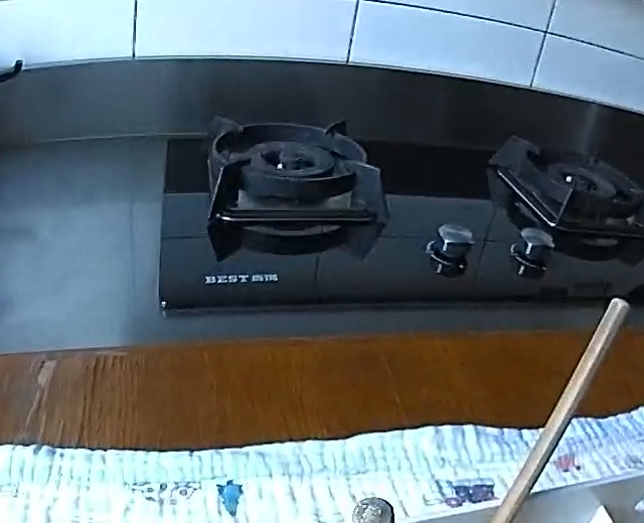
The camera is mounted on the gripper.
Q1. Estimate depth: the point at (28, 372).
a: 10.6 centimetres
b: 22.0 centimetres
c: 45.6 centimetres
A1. c

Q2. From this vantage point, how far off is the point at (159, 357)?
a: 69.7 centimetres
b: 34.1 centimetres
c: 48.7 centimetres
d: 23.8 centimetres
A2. c

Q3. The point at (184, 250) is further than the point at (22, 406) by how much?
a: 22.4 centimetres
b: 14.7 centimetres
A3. a

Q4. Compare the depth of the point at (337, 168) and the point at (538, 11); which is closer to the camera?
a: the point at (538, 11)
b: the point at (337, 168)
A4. b

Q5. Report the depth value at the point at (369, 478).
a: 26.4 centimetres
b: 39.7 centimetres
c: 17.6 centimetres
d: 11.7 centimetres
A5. b

